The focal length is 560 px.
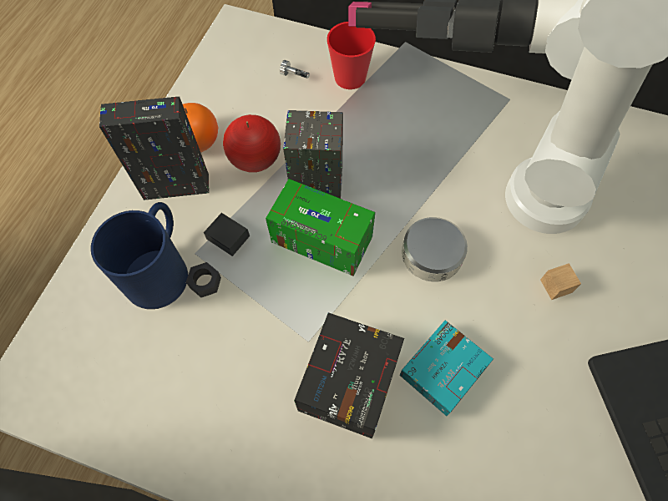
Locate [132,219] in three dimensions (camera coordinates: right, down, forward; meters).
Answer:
(-0.251, -0.039, 0.692)

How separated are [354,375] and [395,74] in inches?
20.58

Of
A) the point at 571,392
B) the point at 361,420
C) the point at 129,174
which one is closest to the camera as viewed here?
the point at 361,420

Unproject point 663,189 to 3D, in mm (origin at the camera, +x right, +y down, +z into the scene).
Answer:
(483, -89, 815)

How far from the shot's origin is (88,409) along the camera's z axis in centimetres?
68.3

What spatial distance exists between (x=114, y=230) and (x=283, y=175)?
0.26 metres

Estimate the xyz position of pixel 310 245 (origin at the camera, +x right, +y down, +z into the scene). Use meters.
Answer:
(-0.031, -0.007, 0.729)

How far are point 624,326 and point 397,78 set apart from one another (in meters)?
0.51

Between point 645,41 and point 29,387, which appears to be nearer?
point 645,41

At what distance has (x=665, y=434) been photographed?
65.3 centimetres

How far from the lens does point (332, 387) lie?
2.051 feet

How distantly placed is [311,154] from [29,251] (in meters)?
1.21

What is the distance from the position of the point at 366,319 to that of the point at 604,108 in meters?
0.37

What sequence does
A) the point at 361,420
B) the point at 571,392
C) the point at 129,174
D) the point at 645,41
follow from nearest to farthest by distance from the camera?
the point at 645,41
the point at 361,420
the point at 571,392
the point at 129,174

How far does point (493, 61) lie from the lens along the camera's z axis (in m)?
1.16

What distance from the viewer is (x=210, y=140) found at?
2.684 ft

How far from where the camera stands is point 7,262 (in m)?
1.57

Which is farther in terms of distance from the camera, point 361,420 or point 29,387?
point 29,387

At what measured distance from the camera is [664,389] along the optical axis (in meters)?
0.68

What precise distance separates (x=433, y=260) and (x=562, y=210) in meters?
0.20

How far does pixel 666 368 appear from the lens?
687 millimetres

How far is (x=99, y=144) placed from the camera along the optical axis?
1.75 meters
